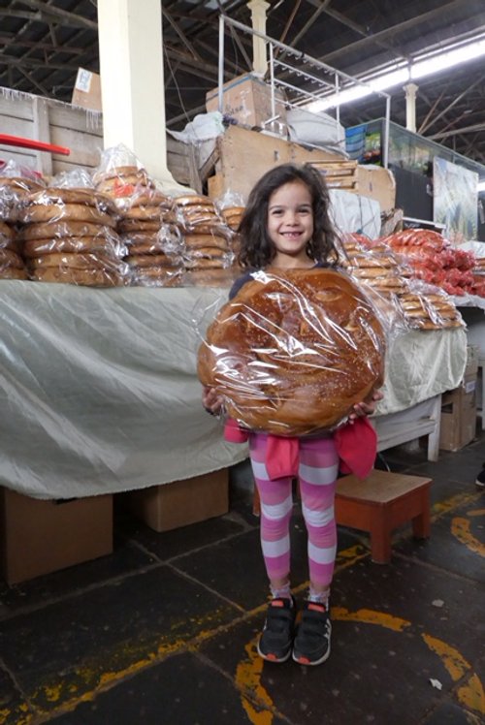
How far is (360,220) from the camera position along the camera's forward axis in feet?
13.9

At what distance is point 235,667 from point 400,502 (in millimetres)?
904

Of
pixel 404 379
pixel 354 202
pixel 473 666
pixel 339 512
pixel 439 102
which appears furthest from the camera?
pixel 439 102

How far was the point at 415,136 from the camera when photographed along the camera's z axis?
6895 millimetres

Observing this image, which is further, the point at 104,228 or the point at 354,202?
the point at 354,202

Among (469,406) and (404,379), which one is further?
(469,406)

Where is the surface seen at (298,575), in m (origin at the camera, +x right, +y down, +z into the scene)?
(0.20, 0.78, 1.80)

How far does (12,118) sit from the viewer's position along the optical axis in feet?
9.63

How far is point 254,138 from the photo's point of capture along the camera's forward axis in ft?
12.1

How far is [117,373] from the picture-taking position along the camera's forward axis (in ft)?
5.92

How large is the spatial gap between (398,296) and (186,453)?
1.66m

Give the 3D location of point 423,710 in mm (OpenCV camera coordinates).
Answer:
(436, 840, 1183)

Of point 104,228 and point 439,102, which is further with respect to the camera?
point 439,102

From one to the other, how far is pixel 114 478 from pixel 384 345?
114 cm

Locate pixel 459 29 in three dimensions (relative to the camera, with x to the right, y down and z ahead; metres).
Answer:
(2.75, -4.22, 6.21)

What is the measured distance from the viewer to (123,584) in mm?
1743

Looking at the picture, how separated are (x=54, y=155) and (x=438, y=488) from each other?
3.02 meters

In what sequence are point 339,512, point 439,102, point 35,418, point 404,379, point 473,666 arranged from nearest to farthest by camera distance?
1. point 473,666
2. point 35,418
3. point 339,512
4. point 404,379
5. point 439,102

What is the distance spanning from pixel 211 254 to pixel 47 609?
1.52 meters

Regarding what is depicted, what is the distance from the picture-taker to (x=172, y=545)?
204cm

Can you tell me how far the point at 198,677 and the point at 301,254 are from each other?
1.19m

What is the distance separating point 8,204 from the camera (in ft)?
5.36

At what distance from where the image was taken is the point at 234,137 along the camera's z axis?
11.6ft
